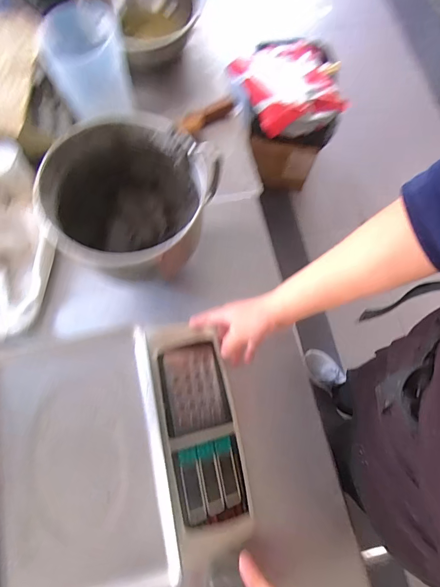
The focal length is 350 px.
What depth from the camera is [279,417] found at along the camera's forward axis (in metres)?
0.634

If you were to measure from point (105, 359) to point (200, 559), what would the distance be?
30.8cm

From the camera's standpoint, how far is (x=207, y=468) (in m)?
0.538

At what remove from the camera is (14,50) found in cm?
67.5

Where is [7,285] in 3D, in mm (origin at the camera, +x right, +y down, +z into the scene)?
(-387, -14, 640)

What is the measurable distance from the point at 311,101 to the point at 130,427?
3.927ft

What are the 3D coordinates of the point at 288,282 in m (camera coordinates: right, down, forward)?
(0.092, -0.015, 0.471)

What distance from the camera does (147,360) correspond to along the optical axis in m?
0.518

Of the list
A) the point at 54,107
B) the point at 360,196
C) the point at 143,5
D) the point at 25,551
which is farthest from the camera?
the point at 360,196

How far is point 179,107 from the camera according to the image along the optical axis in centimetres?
92.3

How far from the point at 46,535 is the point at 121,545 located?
99 millimetres

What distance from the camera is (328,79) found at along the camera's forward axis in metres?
1.364

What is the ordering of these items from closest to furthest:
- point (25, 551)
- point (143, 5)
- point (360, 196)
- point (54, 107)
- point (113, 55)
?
point (25, 551) → point (113, 55) → point (54, 107) → point (143, 5) → point (360, 196)

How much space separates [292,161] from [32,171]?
3.533 ft

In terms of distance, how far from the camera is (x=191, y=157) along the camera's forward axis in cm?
50.8

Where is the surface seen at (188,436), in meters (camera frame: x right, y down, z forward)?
(-0.048, 0.214, 0.528)

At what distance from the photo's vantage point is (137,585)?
1.408ft

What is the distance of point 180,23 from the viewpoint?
91.4 cm

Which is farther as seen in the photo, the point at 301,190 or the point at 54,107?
the point at 301,190

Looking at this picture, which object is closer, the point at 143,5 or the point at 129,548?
the point at 129,548

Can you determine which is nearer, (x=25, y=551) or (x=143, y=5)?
(x=25, y=551)

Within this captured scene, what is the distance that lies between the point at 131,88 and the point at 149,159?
0.292 metres

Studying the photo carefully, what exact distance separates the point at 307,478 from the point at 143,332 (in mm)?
391
